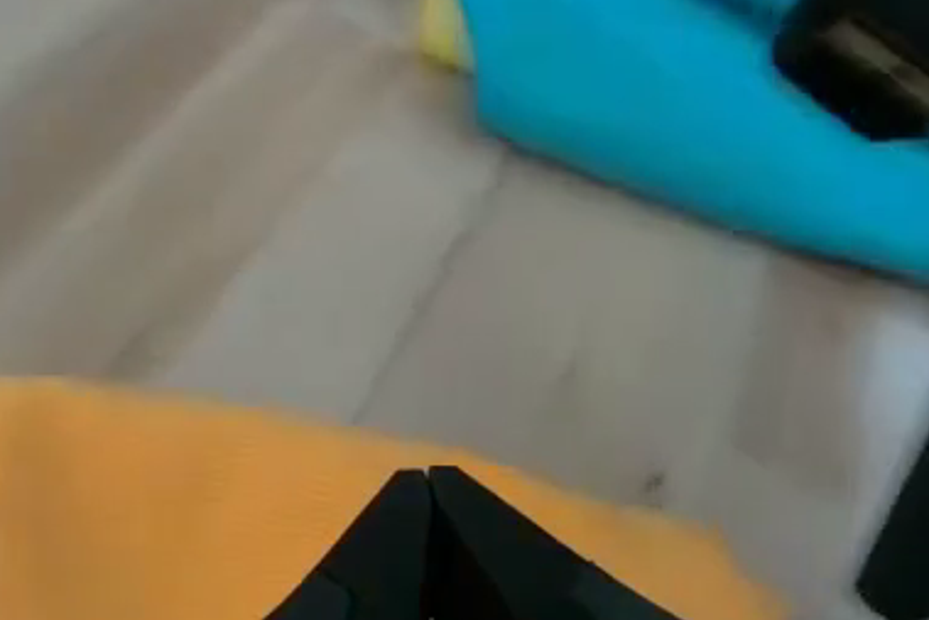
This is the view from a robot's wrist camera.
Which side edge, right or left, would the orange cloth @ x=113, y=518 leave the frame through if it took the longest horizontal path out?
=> right
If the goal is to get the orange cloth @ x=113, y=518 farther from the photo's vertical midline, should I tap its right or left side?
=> right
